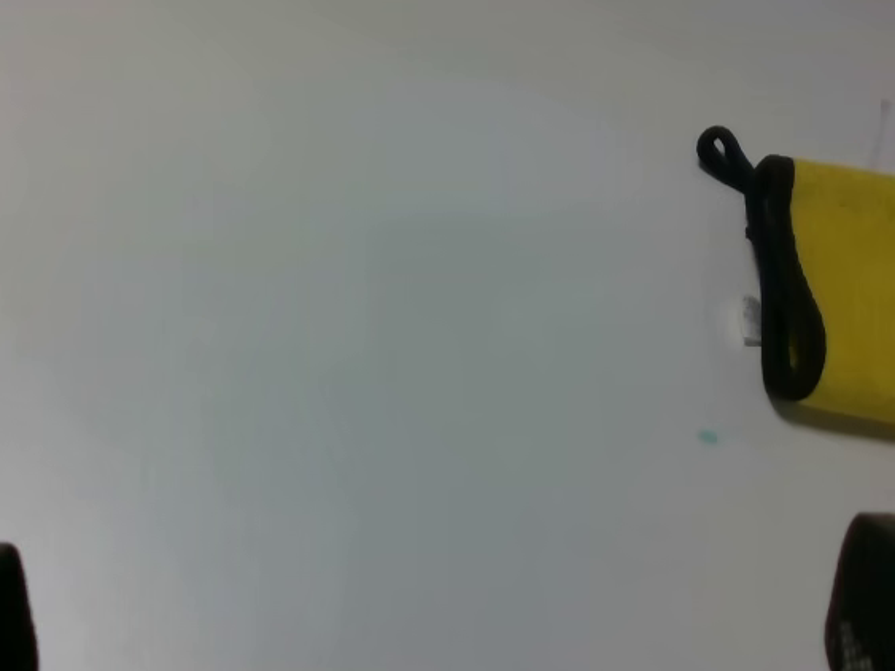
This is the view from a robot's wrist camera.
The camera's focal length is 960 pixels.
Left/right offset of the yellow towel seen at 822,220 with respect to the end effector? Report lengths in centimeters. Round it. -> 20 to the right
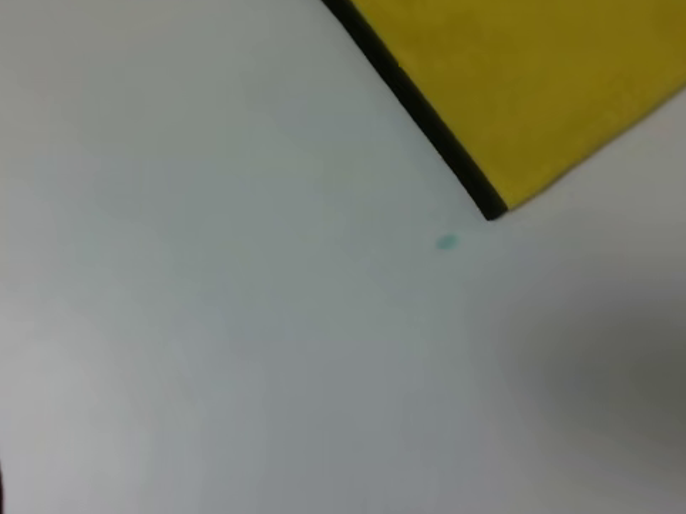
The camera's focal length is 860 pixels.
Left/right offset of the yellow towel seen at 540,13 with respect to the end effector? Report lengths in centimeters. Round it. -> 10 to the right
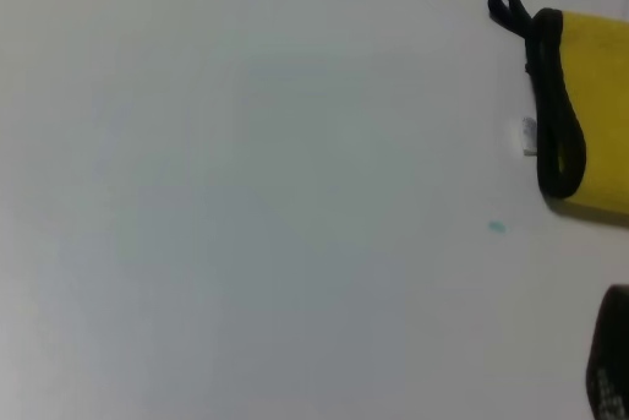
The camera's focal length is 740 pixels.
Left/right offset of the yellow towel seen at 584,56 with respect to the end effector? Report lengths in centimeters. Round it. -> 20 to the right
